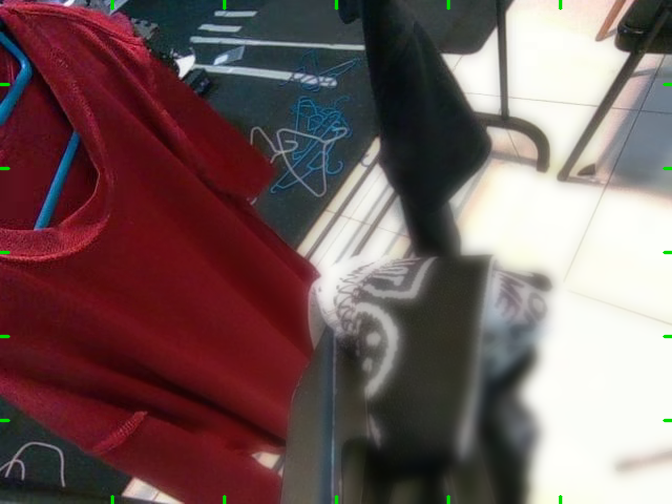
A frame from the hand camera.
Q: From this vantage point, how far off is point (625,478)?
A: 0.709 metres.
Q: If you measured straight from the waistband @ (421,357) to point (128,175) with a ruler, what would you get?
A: 0.336 metres.
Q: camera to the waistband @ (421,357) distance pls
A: 0.070 metres.
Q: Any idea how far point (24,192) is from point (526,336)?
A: 0.318 metres.
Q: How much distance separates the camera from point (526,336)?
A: 0.088 metres.
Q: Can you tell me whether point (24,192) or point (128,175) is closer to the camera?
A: Point (24,192).
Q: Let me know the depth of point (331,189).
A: 1.298 metres.
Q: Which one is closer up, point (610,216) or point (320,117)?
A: Point (610,216).
